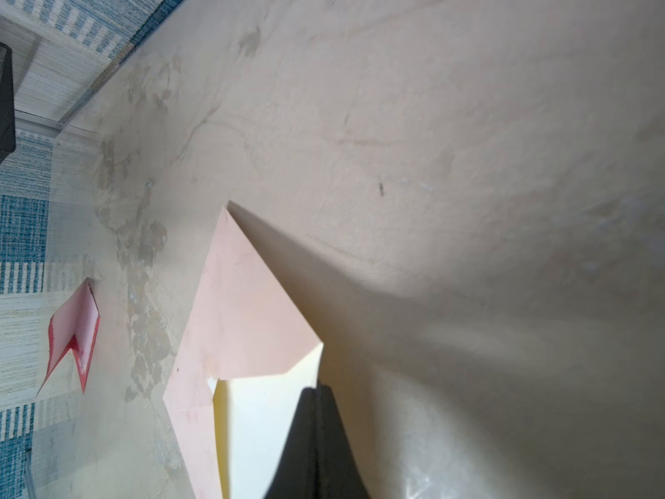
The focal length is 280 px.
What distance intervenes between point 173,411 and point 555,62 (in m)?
0.28

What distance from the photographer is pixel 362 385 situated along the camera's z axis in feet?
0.38

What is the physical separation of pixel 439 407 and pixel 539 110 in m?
0.09

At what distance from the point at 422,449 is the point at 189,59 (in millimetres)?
278

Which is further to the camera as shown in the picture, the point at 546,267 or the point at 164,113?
the point at 164,113

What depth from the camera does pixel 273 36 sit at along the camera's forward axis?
157 mm

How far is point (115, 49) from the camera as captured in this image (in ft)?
1.16

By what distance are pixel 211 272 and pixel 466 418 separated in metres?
0.15

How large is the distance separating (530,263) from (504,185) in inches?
0.92

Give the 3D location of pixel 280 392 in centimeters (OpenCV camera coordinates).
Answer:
(-2.5, 6.3, 13.3)

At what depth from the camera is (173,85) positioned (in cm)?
23.3

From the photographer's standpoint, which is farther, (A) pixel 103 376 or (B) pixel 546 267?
(A) pixel 103 376

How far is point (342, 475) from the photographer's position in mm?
61

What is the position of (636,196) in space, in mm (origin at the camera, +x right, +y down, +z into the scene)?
(75, -12, 74)

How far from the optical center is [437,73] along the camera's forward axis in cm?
10.3

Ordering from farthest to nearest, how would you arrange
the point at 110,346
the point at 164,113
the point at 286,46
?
the point at 110,346 > the point at 164,113 > the point at 286,46

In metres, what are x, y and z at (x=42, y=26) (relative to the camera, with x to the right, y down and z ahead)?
(-0.359, -0.258, 0.323)

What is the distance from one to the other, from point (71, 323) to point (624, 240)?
21.15 inches

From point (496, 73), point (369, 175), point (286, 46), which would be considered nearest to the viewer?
point (496, 73)

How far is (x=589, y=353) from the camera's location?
0.08 metres

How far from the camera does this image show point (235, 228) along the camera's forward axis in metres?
0.16

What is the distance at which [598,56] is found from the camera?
0.259 ft

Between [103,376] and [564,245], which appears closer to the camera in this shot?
[564,245]
